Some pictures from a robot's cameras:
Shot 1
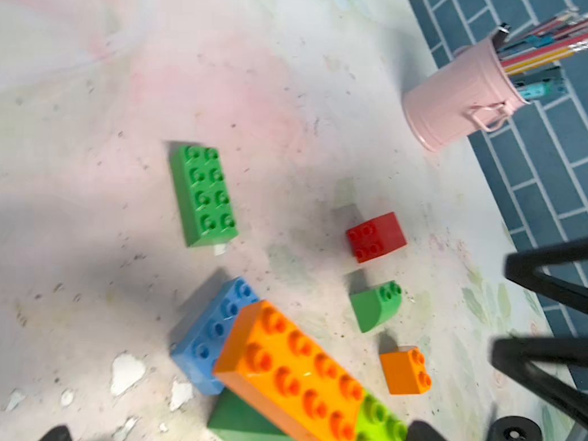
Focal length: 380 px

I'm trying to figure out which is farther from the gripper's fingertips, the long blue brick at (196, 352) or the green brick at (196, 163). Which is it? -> The green brick.
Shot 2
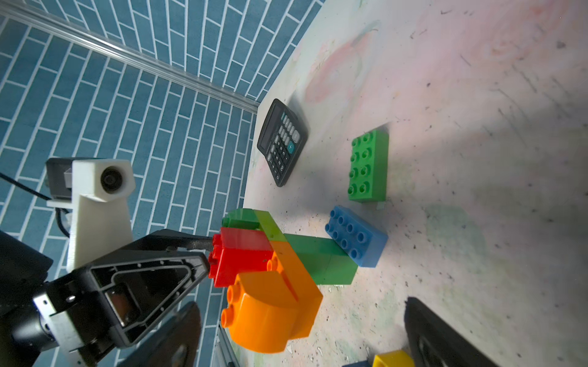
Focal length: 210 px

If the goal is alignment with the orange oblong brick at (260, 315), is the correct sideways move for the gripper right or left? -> Left.
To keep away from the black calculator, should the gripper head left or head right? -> Right.
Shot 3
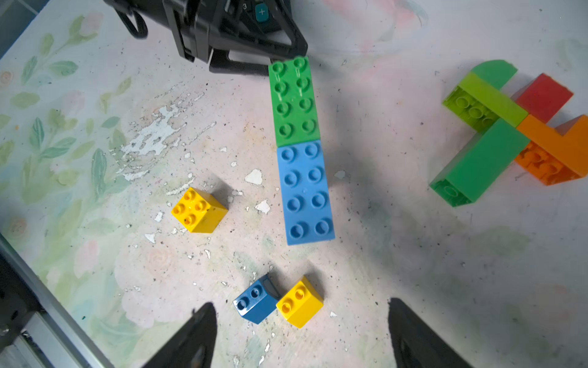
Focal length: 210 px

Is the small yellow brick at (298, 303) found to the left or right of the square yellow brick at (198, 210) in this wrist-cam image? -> Right.
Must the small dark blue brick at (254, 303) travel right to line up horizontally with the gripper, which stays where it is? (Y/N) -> Y.
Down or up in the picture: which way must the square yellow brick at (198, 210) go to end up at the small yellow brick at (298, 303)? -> Down.
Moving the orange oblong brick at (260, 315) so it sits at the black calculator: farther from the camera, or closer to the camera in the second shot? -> Farther.
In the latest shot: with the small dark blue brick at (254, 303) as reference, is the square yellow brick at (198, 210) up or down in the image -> Up.
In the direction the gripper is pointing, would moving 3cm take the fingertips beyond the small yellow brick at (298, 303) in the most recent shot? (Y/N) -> N.
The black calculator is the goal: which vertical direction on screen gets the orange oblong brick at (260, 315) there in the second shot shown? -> Up.
